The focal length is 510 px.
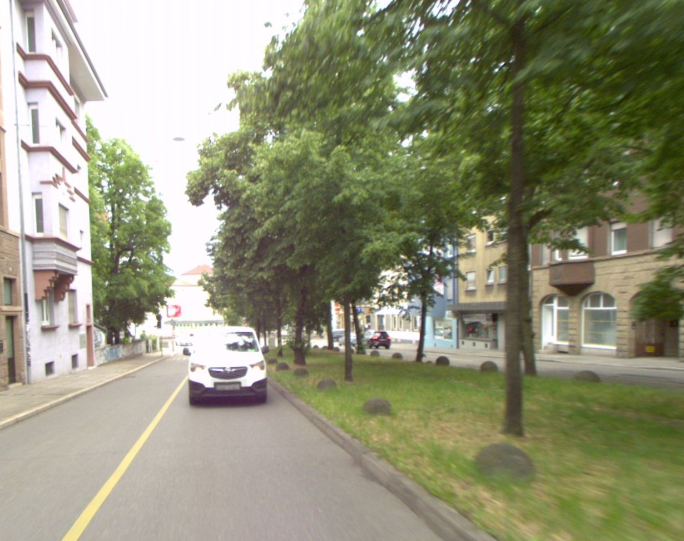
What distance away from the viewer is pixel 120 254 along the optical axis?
35.5 m

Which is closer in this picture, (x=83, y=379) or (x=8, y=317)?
(x=8, y=317)

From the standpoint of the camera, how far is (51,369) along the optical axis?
17843 mm

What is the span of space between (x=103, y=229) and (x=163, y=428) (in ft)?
81.2

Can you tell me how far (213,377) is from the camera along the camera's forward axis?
36.6 ft

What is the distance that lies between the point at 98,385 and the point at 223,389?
864 cm

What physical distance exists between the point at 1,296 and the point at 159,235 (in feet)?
71.5

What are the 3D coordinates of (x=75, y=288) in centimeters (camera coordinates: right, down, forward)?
(-1288, 62, 2132)

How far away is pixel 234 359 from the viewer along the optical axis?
1170 cm

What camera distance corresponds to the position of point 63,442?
732 centimetres

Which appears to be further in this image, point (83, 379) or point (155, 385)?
point (83, 379)

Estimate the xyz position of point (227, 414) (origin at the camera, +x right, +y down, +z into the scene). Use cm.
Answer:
(-264, 299, 1012)

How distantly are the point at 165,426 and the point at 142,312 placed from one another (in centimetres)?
3121

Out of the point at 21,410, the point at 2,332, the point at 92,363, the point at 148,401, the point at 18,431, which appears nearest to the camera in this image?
the point at 18,431

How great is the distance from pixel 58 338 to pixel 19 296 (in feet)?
14.6

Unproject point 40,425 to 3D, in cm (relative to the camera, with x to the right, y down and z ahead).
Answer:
(-650, 316, 904)

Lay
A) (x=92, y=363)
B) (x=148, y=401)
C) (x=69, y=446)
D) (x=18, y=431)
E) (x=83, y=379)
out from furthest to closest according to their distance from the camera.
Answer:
(x=92, y=363) > (x=83, y=379) > (x=148, y=401) > (x=18, y=431) > (x=69, y=446)

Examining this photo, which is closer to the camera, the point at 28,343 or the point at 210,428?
the point at 210,428

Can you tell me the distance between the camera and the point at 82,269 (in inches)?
889

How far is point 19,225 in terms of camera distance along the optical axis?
598 inches

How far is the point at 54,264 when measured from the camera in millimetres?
16418

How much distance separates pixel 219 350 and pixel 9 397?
261 inches

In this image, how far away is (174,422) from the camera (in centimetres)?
906
